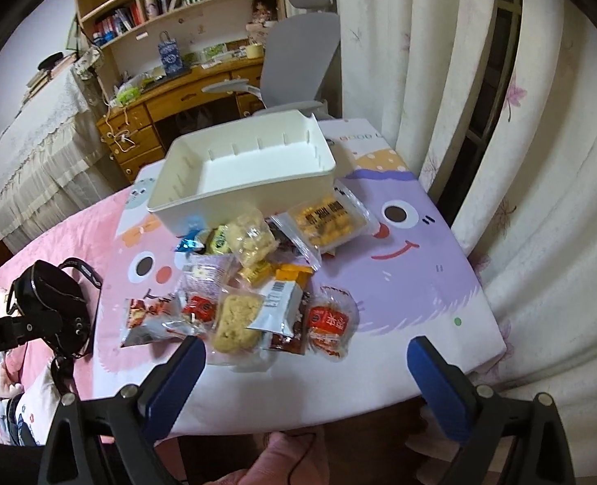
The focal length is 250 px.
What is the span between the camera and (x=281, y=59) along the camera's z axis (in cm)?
84.9

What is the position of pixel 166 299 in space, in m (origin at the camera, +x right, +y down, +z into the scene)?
(-0.195, 0.079, 0.325)

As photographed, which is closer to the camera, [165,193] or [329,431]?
[165,193]

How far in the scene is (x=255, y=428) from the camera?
236 millimetres

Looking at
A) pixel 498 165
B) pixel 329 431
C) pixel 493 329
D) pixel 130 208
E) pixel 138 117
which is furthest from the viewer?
pixel 138 117

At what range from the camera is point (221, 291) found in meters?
0.323

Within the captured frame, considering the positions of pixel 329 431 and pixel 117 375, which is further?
pixel 329 431

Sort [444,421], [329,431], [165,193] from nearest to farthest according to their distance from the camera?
[444,421] < [165,193] < [329,431]

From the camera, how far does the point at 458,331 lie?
278 mm

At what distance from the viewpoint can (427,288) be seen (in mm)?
322

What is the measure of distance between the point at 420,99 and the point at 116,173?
169.2 cm

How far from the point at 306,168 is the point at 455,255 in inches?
12.94

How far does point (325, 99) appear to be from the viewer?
32.85 inches

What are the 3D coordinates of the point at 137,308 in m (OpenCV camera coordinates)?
(-0.236, 0.090, 0.302)

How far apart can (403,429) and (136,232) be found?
103.2cm

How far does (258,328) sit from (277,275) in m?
0.103

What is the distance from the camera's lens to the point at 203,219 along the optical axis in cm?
39.9

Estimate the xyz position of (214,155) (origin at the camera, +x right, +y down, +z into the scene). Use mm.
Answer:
(-201, -212, 552)

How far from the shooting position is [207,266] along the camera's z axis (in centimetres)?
33.6

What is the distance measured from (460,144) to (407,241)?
0.704ft

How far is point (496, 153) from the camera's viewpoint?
238mm

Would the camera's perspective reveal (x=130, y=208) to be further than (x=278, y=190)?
Yes

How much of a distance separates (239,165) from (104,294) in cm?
39.6
